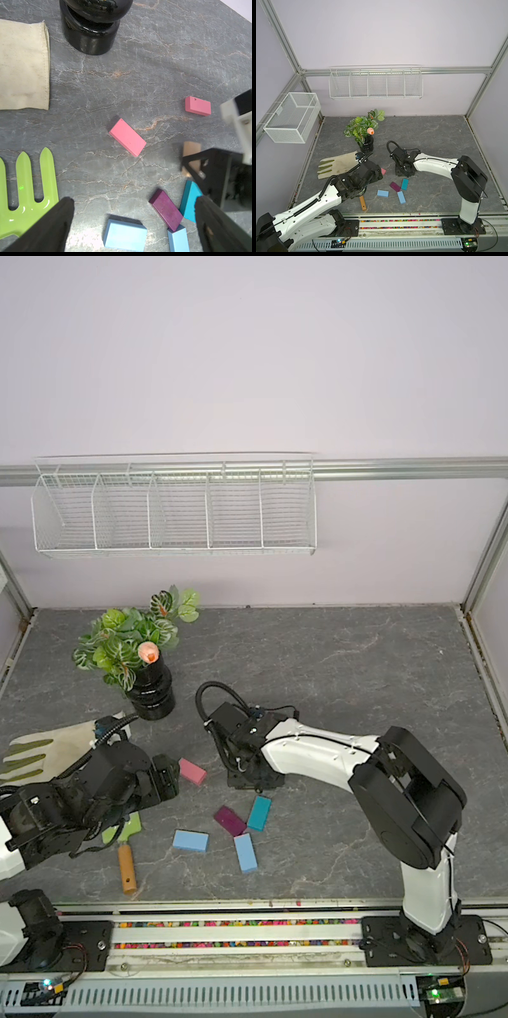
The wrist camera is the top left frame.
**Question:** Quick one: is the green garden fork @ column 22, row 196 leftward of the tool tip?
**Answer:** yep

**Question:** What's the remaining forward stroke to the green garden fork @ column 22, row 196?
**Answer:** Around 0.057 m forward.

